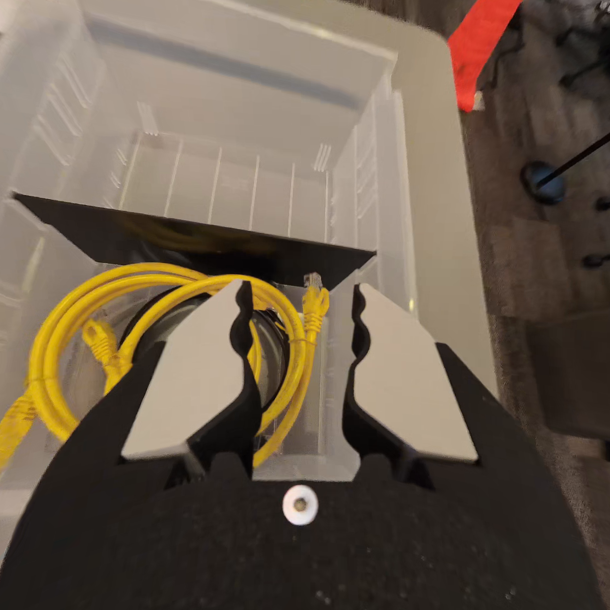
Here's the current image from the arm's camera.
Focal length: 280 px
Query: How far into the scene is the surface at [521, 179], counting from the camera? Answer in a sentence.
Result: The surface at [521, 179] lies at roughly 55.4in from the camera.
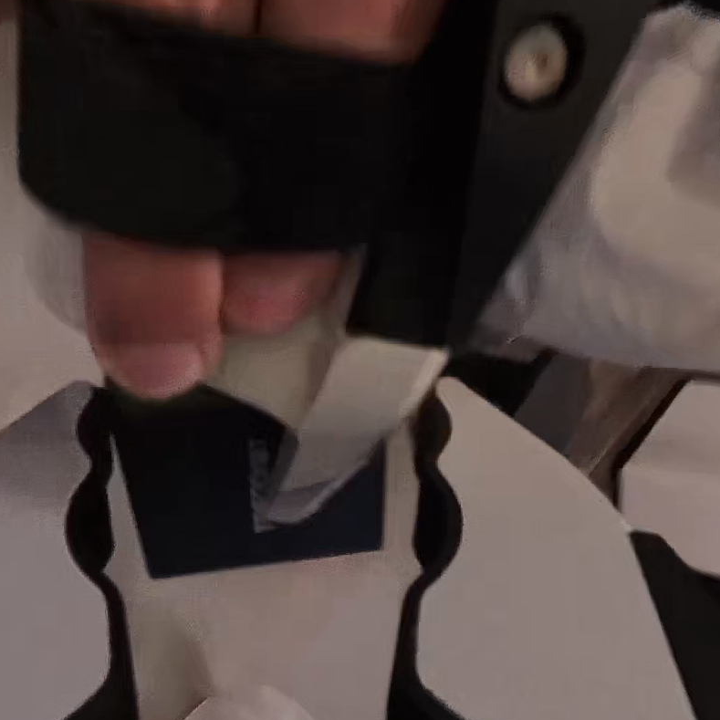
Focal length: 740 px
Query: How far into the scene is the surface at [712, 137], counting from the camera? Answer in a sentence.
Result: The surface at [712, 137] lies at roughly 17.3in from the camera.
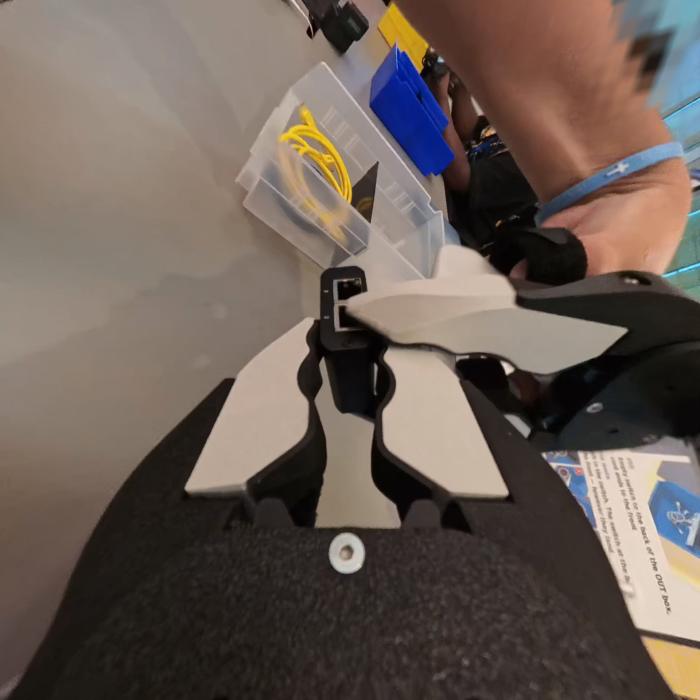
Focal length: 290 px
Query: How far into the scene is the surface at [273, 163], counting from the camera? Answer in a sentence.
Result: The surface at [273, 163] lies at roughly 11.3in from the camera.
